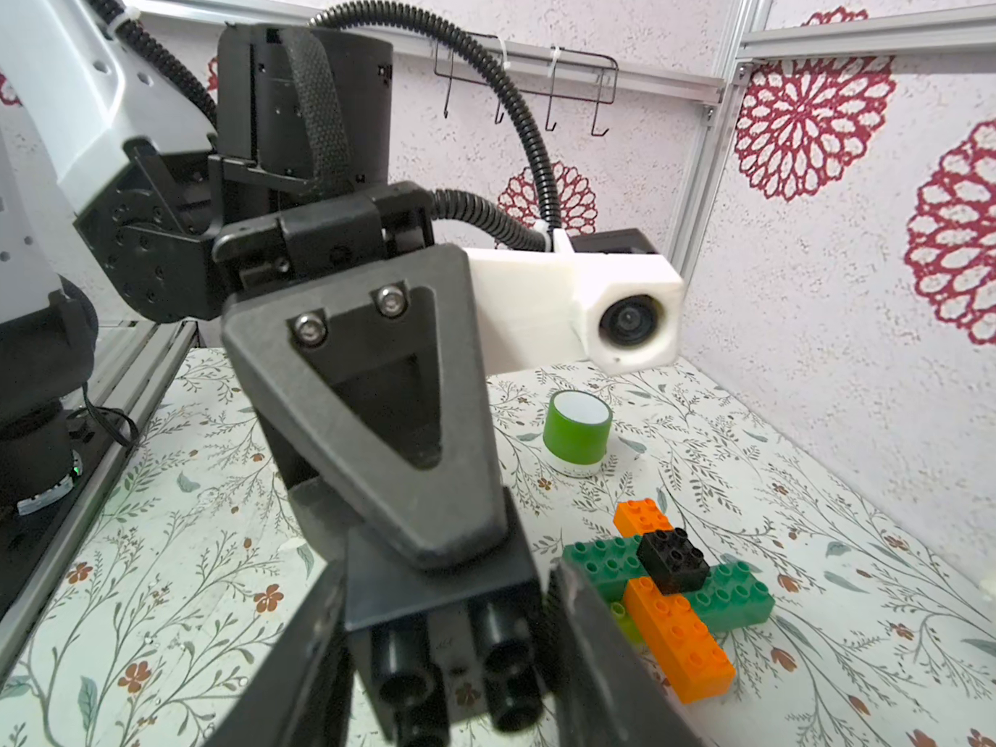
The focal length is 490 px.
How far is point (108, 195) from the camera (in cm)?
19.9
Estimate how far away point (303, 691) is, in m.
0.07
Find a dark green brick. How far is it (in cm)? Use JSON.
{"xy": [731, 603], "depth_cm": 32.4}
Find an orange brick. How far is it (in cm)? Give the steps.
Location: (693, 661)
Endpoints: (652, 651), (701, 622)
Span in the image = sqrt((701 - 652)**2 + (651 - 622)**2) = 57 px
Actual span ~ 3.5 cm
Depth = focal length * actual span / span in the image = 490 * 3.5 / 57 = 30.1 cm
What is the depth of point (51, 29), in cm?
19.6
